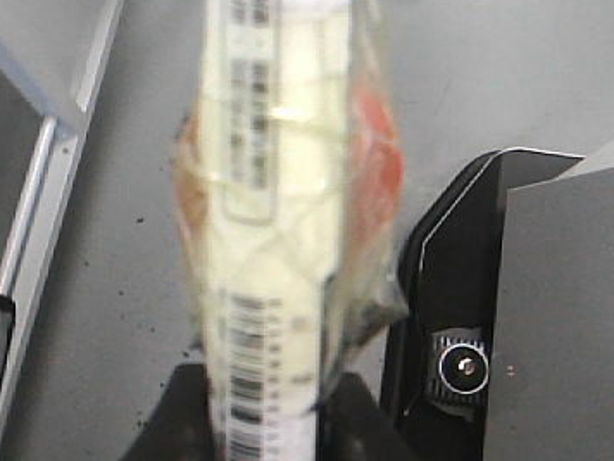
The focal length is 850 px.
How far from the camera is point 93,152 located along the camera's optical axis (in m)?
1.068

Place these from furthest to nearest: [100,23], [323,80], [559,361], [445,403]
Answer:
1. [445,403]
2. [559,361]
3. [100,23]
4. [323,80]

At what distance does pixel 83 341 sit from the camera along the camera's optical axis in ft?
3.342

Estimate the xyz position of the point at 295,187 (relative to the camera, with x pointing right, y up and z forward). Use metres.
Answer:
(-0.001, 0.004, 0.086)

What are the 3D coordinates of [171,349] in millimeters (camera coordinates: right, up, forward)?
(-162, -142, 1019)

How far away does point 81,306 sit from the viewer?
1028mm

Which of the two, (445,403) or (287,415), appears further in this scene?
(445,403)

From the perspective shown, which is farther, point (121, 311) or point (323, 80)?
point (121, 311)

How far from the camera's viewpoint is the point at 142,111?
3.544ft

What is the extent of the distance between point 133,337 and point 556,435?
51.6cm

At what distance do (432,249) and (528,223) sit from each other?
0.456ft

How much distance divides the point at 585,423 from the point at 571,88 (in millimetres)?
545

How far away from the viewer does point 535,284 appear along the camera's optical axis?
31.18 inches

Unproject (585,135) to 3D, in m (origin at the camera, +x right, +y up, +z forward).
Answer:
(0.346, 0.119, 1.077)

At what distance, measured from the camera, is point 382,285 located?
0.107m

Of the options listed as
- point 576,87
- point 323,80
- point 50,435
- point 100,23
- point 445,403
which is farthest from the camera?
point 576,87

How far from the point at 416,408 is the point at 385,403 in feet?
0.294

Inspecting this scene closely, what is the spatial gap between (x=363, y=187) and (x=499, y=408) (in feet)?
2.501

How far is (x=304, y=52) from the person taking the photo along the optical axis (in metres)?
0.080

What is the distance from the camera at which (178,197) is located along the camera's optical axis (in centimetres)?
9.4

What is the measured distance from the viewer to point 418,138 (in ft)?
3.533

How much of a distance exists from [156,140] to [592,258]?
57.7cm
